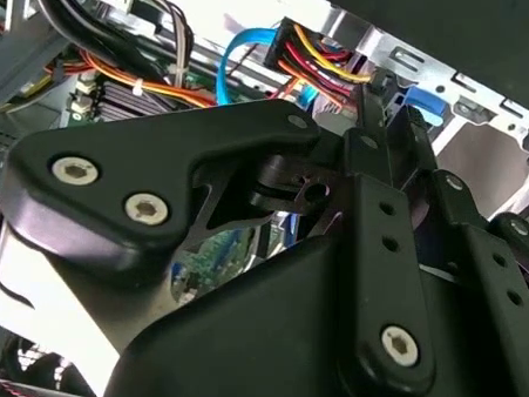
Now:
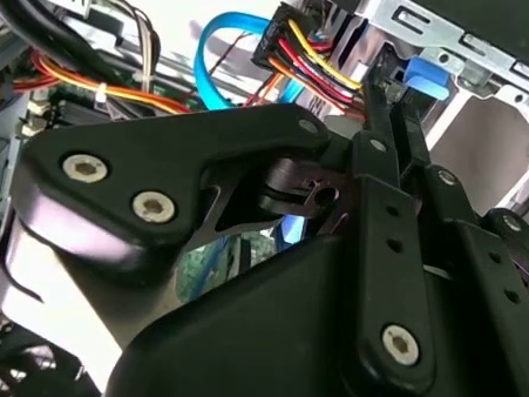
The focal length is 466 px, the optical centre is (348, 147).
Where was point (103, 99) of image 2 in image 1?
[140, 92]
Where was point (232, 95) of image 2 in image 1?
[263, 84]
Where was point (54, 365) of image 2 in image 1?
hidden
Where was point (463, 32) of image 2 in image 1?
[455, 71]
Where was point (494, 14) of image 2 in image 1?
[483, 59]
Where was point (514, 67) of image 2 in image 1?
[504, 103]
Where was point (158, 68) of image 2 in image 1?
[193, 56]
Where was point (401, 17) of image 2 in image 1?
[398, 55]
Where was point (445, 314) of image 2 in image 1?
on the gripper
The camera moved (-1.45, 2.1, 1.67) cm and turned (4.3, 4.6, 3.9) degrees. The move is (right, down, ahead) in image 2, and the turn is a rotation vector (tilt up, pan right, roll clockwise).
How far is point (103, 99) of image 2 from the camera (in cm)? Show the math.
Match in image 1: (140, 92)
Lens distortion: small
Without the rotation = (140, 92) rotated by (-4.3, -4.6, -3.9) degrees = (92, 142)
Shift in y = 142 − 99 = 43 px
Pixels from centre = 142 − 147 = -5 px
Depth = (focal length × move down − pixels from centre × move ahead) / shift = (466 × 2.1 − (-5) × 1.67) / 43 = (978.6 − (-8.35)) / 43 = 986.95 / 43 = 23.0 cm
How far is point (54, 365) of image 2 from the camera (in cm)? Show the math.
Match in image 1: hidden, so can't triangulate
Depth ≈ 35.9 cm
